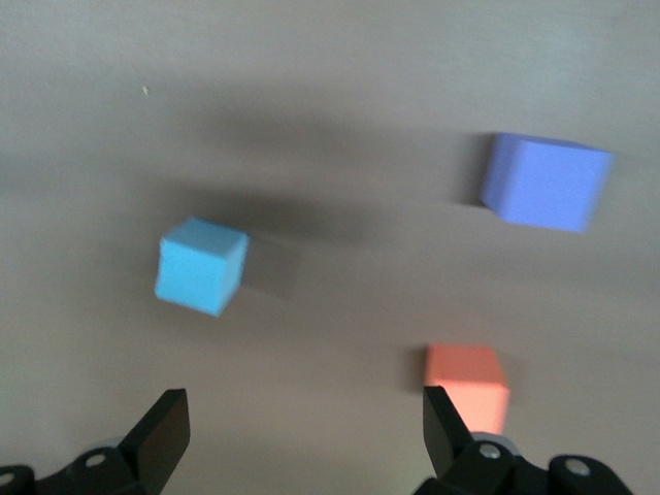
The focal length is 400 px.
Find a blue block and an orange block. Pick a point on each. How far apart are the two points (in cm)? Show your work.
Blue block: at (543, 183), depth ≈ 28.5 cm
Orange block: at (468, 370), depth ≈ 38.8 cm
Offset across the image ≈ 16.7 cm
Depth offset = 38.8 - 28.5 = 10.3 cm
Distance = √(offset across the image² + depth offset²) = √(16.7² + 10.3²) = 19.6 cm
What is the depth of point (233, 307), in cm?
43.7
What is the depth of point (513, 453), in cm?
10.3
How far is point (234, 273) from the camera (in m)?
0.390
